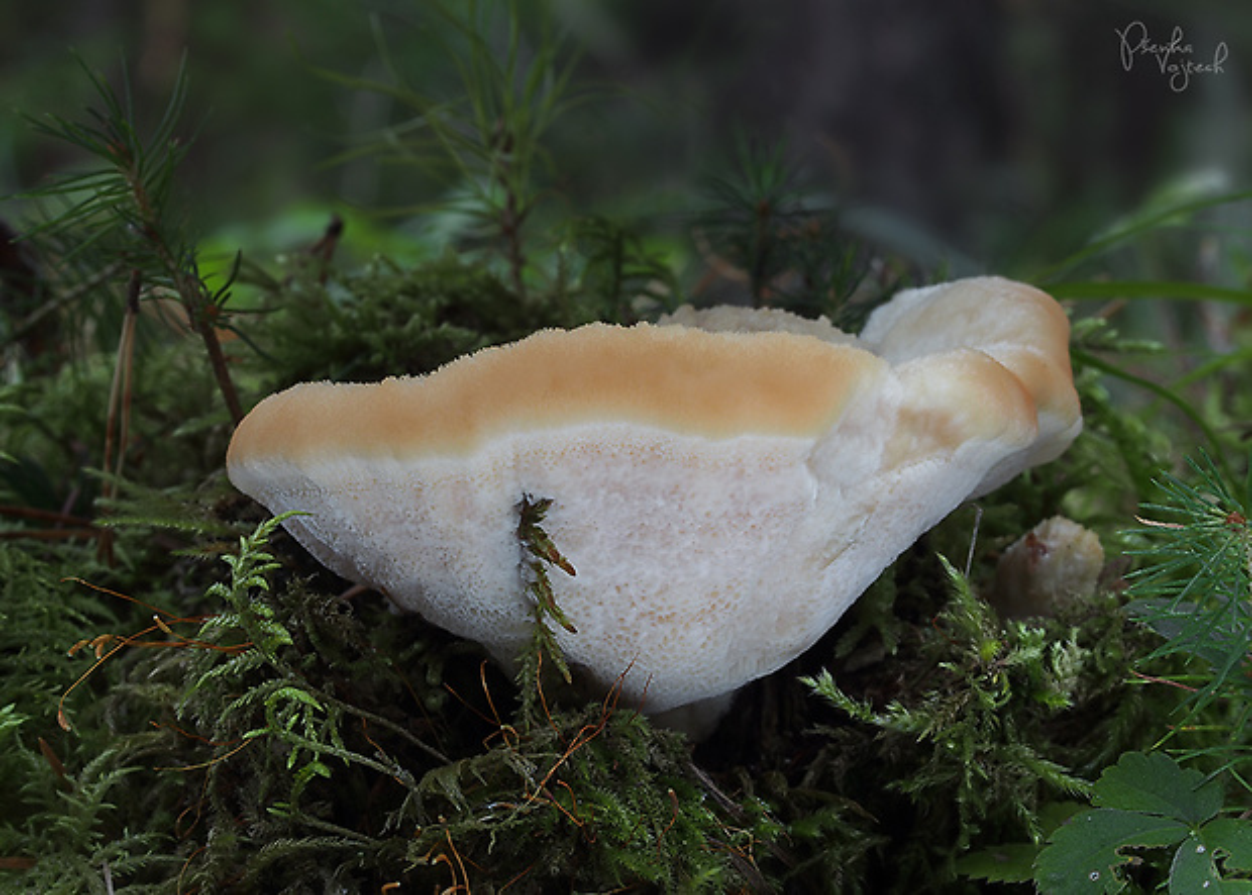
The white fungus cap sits 12.7 cm from the camera.
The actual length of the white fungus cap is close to 9.1 cm.
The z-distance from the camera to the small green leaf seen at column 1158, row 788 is 14.4 cm.
